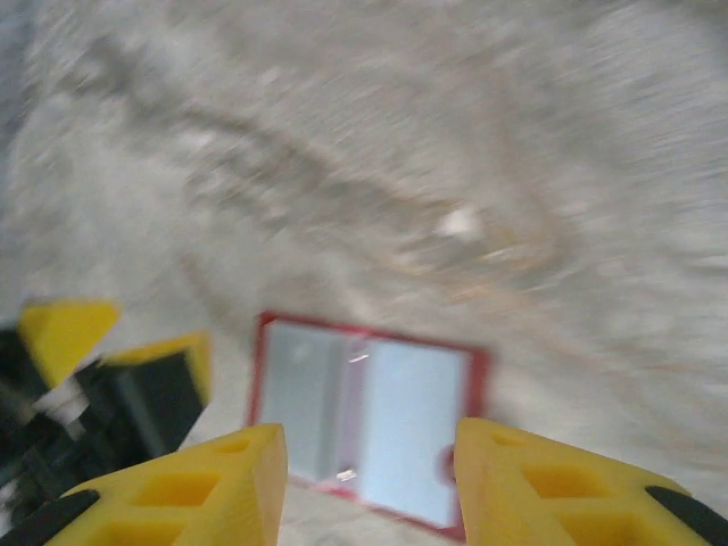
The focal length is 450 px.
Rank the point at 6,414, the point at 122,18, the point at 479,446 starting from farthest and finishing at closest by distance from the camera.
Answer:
the point at 122,18 > the point at 6,414 > the point at 479,446

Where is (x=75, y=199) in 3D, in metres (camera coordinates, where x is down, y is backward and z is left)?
(-0.072, -0.427, 0.281)

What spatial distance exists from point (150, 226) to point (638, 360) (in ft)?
1.173

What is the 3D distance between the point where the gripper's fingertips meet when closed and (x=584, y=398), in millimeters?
160

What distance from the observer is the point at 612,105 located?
21.1 cm

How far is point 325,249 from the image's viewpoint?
28.7 cm

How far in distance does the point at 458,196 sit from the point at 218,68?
0.727 ft

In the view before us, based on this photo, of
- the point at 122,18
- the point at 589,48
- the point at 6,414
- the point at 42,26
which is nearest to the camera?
the point at 6,414

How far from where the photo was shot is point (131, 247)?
1.254ft

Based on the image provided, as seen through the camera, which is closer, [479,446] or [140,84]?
[479,446]

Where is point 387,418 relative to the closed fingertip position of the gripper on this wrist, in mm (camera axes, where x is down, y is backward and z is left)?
(49, -167, -12)

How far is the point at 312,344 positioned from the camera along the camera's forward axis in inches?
11.36

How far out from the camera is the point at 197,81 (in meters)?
0.350

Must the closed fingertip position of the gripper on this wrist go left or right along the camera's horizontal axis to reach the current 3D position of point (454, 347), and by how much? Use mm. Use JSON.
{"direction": "right", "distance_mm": 48}

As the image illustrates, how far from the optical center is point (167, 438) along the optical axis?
21.9cm

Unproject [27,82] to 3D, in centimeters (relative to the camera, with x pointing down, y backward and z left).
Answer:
(-20.8, -47.9, 36.8)

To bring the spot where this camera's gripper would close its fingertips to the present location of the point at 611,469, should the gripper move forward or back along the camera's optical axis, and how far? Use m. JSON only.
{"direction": "back", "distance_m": 0.025}

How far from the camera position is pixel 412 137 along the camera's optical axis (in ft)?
0.854

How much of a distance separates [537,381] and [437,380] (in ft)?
0.173

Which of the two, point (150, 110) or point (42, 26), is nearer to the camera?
point (150, 110)

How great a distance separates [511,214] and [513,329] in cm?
6.0

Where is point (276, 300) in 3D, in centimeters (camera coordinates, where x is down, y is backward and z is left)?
(1.9, -30.4, 6.1)

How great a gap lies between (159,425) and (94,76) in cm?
36.8

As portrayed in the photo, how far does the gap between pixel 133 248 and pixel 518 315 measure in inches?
12.60

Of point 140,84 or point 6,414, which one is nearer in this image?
point 6,414

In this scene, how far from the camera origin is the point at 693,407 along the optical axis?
19.2 centimetres

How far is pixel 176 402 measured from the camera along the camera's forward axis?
223 millimetres
